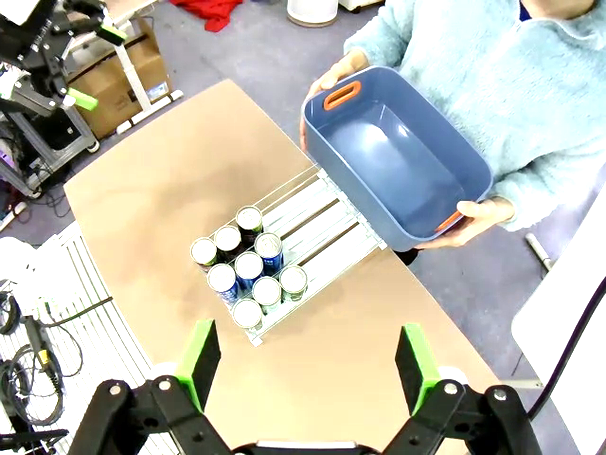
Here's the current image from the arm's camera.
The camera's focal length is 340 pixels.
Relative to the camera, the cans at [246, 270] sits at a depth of 60.8 cm.
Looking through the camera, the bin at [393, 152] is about 62.5 cm away.
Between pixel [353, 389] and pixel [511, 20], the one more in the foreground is pixel [511, 20].
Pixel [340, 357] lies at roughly 69.8 cm from the camera.
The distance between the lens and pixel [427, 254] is 178.5 cm.
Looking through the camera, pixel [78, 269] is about 85.7 cm away.
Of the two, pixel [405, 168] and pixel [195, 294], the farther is pixel [195, 294].
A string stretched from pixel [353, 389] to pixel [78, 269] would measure 82.7 cm.
